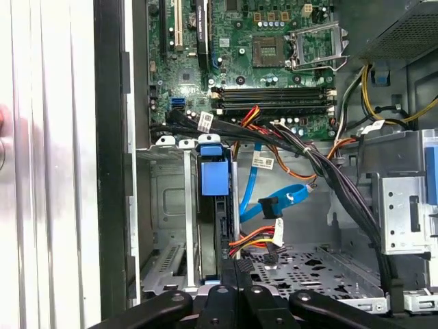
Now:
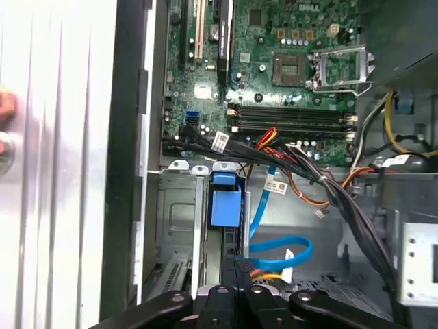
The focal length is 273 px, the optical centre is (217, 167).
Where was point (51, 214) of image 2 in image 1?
[47, 213]
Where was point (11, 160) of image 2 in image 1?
[2, 160]
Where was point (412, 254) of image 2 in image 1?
[391, 206]
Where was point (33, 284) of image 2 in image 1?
[34, 281]
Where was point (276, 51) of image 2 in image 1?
[254, 34]
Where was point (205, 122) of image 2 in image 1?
[191, 107]
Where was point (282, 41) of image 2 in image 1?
[259, 24]
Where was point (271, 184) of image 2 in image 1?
[258, 161]
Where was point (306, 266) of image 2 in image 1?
[299, 241]
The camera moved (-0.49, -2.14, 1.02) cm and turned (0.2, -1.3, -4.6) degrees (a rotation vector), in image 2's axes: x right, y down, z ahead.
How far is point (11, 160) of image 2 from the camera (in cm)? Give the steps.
Match in image 1: (2, 160)
Lens distortion: small
Without the rotation = (2, 160) rotated by (-0.2, 1.3, 4.6) degrees = (13, 144)
Disparity in y = 144 - 160 = -16 px
Pixels from centre = 144 - 167 = -23 px
Depth = (focal length × move down - pixels from centre × move ahead) / disparity = (273 × (-2.14) - (-23) × 1.02) / (-16) = (-584.22 - (-23.46)) / (-16) = -560.76 / (-16) = 35.0 cm
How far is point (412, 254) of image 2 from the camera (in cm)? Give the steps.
Match in image 1: (391, 206)
Lens distortion: small
Without the rotation = (391, 206) rotated by (-0.2, 1.3, 4.6) degrees = (396, 222)
Disparity in y = 222 - 254 = -32 px
Pixels from centre = 222 - 167 = 55 px
Depth = (focal length × move down - pixels from centre × move ahead) / disparity = (273 × (-2.14) - 55 × 1.02) / (-32) = (-584.22 - 56.1) / (-32) = -640.32 / (-32) = 20.0 cm
